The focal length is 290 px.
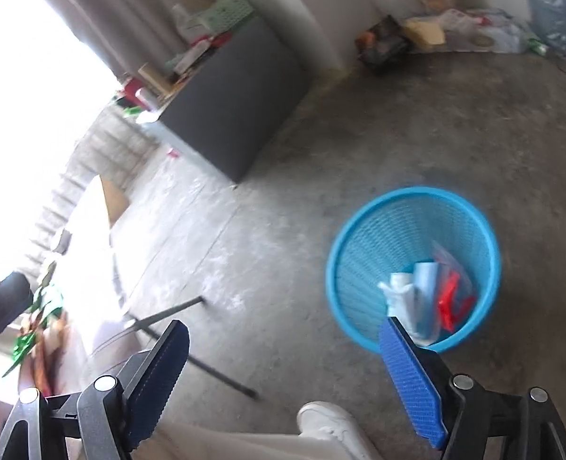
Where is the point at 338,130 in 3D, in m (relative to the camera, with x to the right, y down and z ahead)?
(0.178, -0.325, 0.900)

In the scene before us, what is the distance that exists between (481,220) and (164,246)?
1183 mm

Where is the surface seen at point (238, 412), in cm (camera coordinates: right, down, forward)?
(-11.3, 45.1, 61.3)

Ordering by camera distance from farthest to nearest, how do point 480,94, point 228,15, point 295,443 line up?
point 228,15
point 480,94
point 295,443

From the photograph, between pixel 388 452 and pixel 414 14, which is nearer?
pixel 388 452

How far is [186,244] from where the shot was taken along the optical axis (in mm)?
1089

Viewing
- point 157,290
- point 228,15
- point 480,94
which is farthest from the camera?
point 157,290

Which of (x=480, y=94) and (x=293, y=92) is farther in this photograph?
(x=293, y=92)

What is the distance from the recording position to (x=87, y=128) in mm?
1697

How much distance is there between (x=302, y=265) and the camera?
0.726 meters

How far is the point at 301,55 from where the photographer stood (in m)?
1.084

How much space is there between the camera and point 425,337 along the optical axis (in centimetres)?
40.5

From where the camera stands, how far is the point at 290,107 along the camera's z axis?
1.098m

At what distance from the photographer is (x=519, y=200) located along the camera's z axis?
1.527 feet

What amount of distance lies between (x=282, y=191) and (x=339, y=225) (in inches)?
10.22

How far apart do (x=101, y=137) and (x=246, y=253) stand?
1736 mm

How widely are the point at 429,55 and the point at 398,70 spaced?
0.144 m

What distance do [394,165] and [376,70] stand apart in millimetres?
448

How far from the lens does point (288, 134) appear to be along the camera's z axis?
1.049 metres

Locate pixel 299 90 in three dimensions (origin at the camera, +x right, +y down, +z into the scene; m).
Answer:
(0.068, -0.575, 1.100)

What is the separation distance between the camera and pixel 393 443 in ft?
1.307
